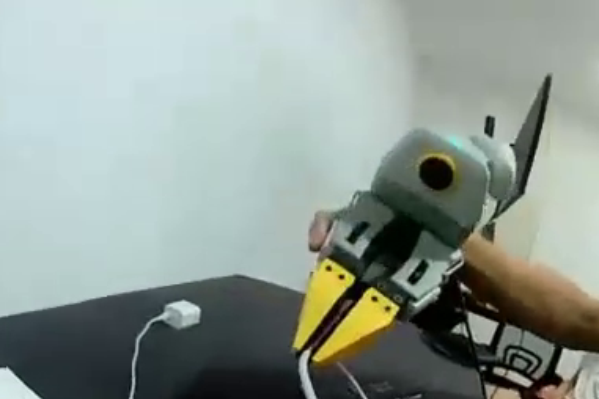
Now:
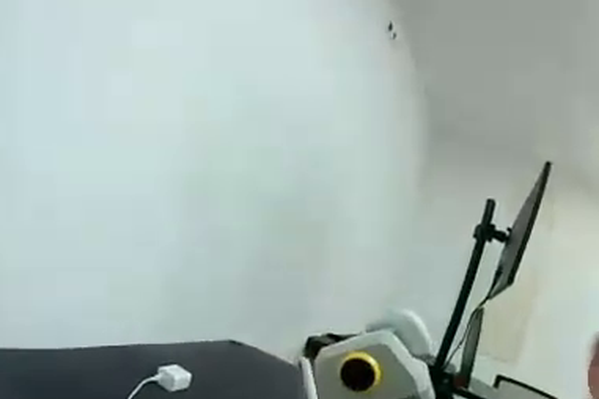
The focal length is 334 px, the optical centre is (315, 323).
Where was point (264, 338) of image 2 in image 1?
[270, 272]
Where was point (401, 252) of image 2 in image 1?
hidden
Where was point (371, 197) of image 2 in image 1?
[365, 124]
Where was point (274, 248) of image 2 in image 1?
[271, 178]
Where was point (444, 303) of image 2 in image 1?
hidden
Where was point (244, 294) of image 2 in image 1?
[245, 227]
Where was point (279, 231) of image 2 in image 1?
[275, 160]
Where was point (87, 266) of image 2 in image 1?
[77, 212]
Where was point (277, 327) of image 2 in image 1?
[281, 260]
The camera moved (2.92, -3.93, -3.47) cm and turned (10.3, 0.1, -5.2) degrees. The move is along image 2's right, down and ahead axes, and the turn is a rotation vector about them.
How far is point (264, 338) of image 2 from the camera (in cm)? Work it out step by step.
Match in image 1: (270, 272)
Lens distortion: small
Corrected for the turn = (270, 272) rotated by (-10.3, -0.1, 5.2) degrees = (272, 329)
Shift in y = 329 - 338 = -9 px, too small to triangulate
Depth ≈ 117.4 cm
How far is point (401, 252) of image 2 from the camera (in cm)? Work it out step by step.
Match in image 1: hidden, so can't triangulate
Depth ≈ 249.9 cm
